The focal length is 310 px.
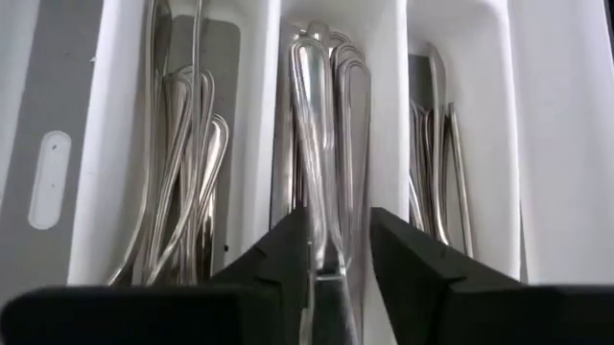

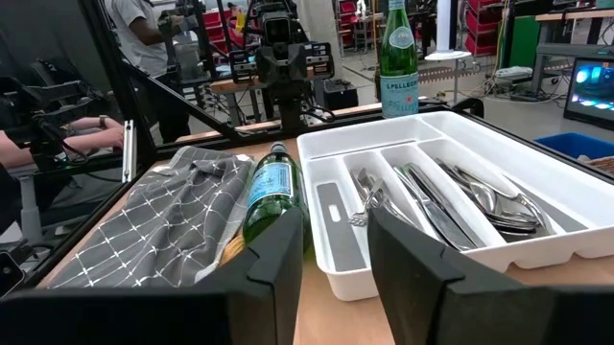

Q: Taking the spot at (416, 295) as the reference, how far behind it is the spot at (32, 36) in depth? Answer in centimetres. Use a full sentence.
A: Depth-wise, the spot at (32, 36) exceeds the spot at (416, 295) by 250.9 cm.
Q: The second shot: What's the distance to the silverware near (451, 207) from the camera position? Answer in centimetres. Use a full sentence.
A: From the lens, the silverware near (451, 207) is about 37.2 cm away.
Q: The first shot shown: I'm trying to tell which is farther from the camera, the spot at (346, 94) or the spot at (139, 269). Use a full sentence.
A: Looking at the spot at (346, 94) and the spot at (139, 269), the one further back is the spot at (346, 94).
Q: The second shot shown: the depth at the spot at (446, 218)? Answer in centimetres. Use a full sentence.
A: The range from the camera to the spot at (446, 218) is 35.6 cm.
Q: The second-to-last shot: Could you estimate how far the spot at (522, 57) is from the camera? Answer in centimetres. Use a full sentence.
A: Relative to the camera, the spot at (522, 57) sits at a depth of 20.4 cm.
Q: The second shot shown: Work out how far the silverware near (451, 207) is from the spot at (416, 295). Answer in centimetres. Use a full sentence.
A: Going straight from the silverware near (451, 207) to the spot at (416, 295) covers 33.7 cm.
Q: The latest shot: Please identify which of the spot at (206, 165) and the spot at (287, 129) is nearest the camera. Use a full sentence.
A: In the comparison between the spot at (206, 165) and the spot at (287, 129), the closer to the camera is the spot at (206, 165).
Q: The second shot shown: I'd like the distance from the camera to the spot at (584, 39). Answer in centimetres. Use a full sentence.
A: From where the picture was taken, the spot at (584, 39) is about 311.1 cm away.
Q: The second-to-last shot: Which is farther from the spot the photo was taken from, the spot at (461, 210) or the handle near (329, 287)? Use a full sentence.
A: When the spot at (461, 210) and the handle near (329, 287) are compared by camera distance, the farther is the spot at (461, 210).
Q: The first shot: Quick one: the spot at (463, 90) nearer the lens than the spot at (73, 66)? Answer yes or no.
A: no
